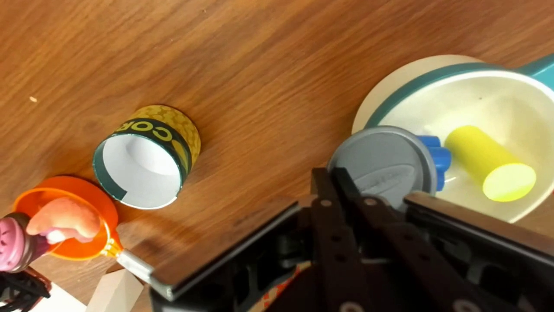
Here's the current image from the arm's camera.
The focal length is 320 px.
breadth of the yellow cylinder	3.1 cm.
